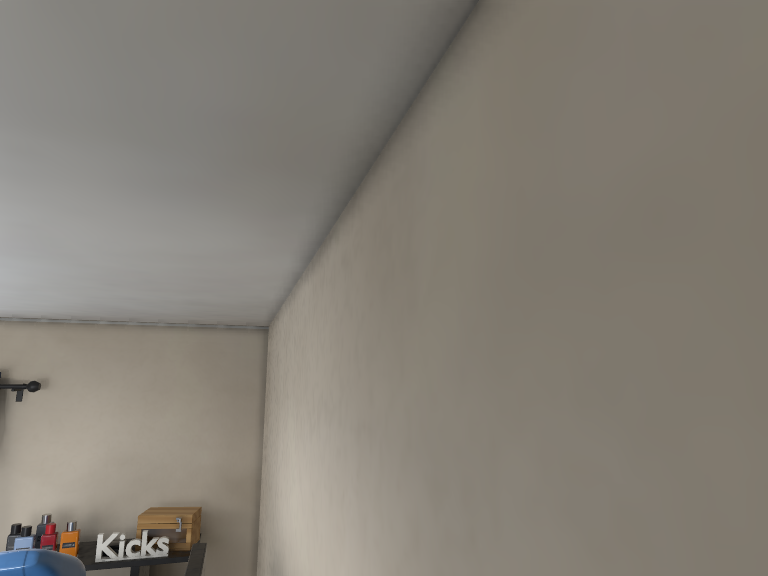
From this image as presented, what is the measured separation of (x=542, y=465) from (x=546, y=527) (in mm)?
21

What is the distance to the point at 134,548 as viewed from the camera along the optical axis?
1.67 meters

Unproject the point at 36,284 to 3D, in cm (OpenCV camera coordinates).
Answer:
(-78.3, -0.8, 111.5)

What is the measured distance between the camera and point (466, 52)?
271 millimetres

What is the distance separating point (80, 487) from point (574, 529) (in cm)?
208.1

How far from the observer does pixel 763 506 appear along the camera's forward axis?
0.349 ft

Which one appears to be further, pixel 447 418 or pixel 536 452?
pixel 447 418

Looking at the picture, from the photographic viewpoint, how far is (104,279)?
104.8 cm

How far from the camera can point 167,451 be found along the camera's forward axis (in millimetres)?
1872

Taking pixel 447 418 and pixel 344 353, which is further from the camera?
pixel 344 353

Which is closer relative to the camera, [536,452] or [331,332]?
[536,452]

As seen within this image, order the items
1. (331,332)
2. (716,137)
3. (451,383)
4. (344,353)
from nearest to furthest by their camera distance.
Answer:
(716,137), (451,383), (344,353), (331,332)

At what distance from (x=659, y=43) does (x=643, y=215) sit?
0.05 meters

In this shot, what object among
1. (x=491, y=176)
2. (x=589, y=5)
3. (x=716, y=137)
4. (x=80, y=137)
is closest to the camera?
(x=716, y=137)

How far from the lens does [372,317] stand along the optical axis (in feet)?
1.42

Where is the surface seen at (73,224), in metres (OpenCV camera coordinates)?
(-0.414, -0.085, 0.659)

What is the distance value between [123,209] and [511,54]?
0.53 m

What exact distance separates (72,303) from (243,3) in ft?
4.70

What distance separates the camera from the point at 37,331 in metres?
1.82

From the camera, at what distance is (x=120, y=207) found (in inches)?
23.20

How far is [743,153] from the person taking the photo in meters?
0.12

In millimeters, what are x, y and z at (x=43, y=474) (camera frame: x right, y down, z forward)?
(-1206, 660, 1751)

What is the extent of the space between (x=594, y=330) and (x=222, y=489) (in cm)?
202.3
